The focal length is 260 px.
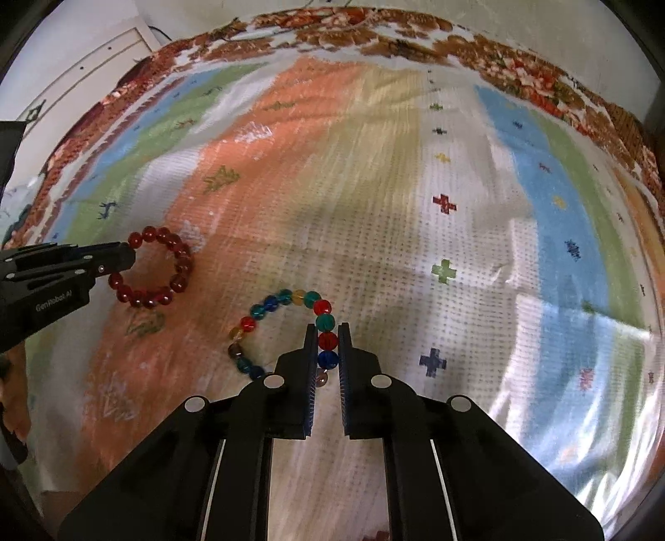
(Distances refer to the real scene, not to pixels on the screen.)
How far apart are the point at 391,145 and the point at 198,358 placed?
23.2 cm

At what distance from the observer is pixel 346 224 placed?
0.558 ft

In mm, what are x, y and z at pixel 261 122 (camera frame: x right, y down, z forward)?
(-78, -168, 242)

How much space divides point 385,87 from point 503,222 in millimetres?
251

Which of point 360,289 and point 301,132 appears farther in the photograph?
point 301,132

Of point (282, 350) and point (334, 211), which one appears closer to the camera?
point (282, 350)

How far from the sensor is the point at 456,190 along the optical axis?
18.1 cm

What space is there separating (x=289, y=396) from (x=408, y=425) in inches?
1.40

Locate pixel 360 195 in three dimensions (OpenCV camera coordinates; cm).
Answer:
(2.1, -5.7, 18.2)

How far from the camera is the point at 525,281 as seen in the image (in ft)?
0.465

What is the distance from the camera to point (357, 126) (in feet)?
0.756

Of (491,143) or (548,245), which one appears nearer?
(548,245)

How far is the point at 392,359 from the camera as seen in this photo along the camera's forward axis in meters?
0.130

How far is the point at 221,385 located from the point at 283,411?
0.084 metres

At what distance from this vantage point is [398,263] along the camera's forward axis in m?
0.155

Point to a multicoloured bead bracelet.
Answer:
(266, 308)

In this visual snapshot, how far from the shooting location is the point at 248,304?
0.150 meters

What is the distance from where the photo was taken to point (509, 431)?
0.102 metres
